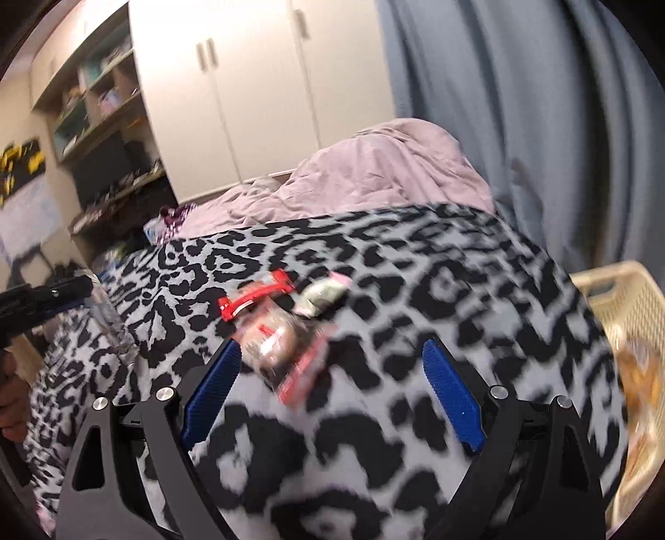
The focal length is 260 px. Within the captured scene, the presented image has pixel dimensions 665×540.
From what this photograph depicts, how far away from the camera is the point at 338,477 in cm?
10.2

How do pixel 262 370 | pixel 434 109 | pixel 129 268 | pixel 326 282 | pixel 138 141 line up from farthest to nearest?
pixel 138 141, pixel 434 109, pixel 129 268, pixel 326 282, pixel 262 370

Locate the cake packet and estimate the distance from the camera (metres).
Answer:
(279, 345), 0.153 metres

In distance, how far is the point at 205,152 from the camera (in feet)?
3.748

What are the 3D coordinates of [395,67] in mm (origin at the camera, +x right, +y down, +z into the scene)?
(292, -924, 846)

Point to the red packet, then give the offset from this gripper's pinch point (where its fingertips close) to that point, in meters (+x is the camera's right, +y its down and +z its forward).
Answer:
[254,295], offset (-0.067, -0.017, 0.086)

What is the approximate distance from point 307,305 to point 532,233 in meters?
0.560

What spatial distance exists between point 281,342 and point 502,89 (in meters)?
0.600

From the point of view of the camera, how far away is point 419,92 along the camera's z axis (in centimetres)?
91.8

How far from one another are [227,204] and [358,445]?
3.285 feet

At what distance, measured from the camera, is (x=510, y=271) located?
0.190 meters

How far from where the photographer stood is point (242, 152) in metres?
1.154

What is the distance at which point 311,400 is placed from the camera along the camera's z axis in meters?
0.142

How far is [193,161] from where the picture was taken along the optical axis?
116.9cm

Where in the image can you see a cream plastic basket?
(624, 316)

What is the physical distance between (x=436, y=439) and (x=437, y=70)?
1.057 metres

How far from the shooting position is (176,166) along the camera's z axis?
3.854ft

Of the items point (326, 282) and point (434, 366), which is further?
point (326, 282)

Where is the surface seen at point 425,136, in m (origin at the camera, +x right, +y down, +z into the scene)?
(0.369, -0.526, 0.837)

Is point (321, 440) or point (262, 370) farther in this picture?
point (262, 370)
